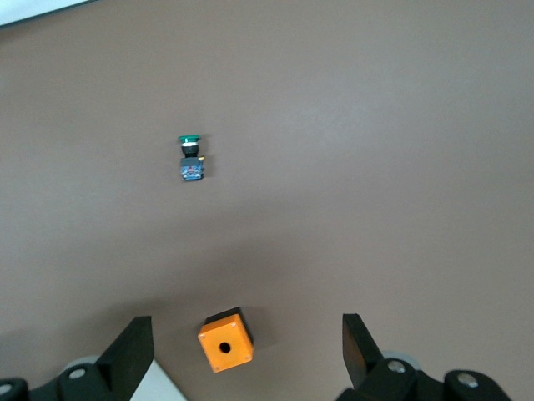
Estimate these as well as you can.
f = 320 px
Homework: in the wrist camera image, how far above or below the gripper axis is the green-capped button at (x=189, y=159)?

Up: 8.6 centimetres.

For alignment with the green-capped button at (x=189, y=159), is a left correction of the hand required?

Yes.

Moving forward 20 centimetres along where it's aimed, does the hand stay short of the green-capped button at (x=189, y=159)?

Yes.

